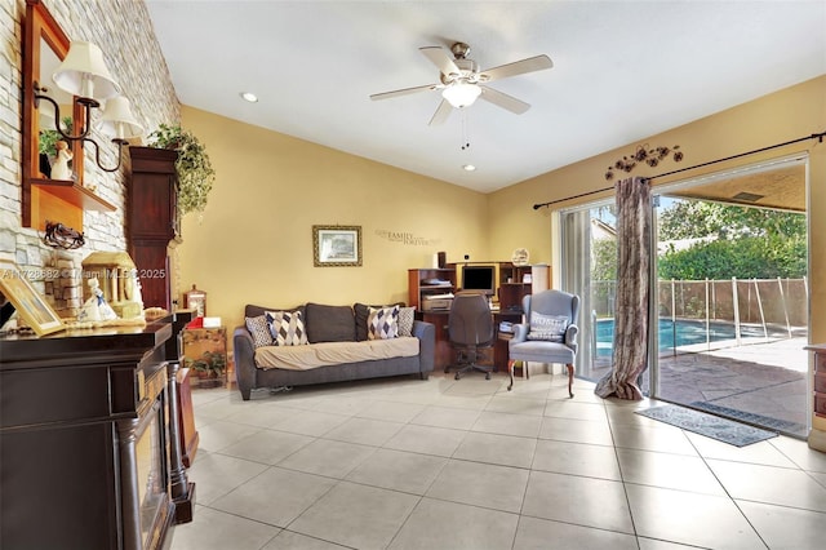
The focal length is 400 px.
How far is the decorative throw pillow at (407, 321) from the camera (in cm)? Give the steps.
Endpoints: (407, 306), (405, 336)
Physical size ~ 38.3 cm
Size in pixels = sqrt((407 - 405)**2 + (336 - 306)**2) = 30 px
Depth = focal length * physical size / size in pixels = 400 * 38.3 / 30 = 510.7 cm
